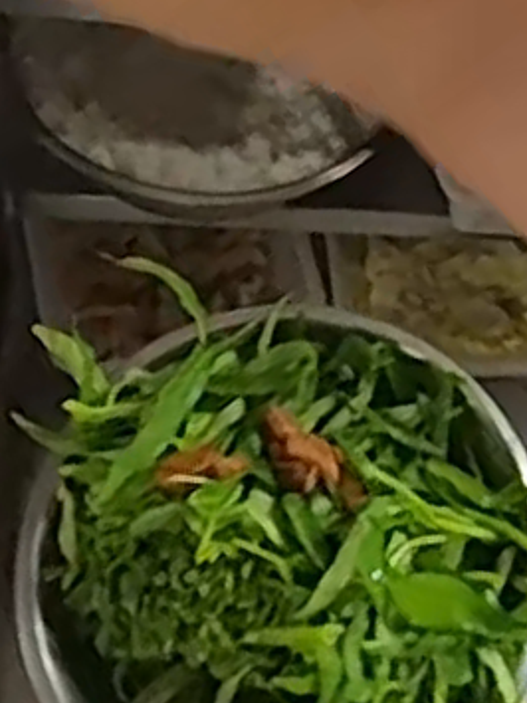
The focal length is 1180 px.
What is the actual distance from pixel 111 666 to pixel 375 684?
0.107 m

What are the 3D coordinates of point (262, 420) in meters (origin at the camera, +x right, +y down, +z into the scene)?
(0.000, 0.027, 0.491)

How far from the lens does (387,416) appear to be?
0.522m

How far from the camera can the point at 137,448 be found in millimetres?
489

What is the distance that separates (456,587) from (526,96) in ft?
0.986

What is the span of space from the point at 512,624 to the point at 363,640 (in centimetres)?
6.0

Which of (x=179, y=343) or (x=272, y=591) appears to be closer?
(x=272, y=591)

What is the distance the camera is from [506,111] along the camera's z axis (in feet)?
0.750

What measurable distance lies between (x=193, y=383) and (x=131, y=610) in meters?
0.090

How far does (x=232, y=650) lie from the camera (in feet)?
1.568

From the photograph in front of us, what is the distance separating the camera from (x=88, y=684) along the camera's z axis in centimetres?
50.7

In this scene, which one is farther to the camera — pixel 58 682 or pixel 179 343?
pixel 179 343

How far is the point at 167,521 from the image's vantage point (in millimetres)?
472

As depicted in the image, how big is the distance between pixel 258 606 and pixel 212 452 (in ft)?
0.197

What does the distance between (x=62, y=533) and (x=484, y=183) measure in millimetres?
315

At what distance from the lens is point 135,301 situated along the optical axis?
4.445 feet

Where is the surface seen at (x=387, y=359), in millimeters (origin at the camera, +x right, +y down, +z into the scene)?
(55, 3, 528)

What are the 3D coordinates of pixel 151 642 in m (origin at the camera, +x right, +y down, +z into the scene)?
(-0.042, 0.111, 0.490)

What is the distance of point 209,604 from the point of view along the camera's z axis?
0.473 metres

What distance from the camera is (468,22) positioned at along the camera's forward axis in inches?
8.81

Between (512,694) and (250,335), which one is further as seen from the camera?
(250,335)
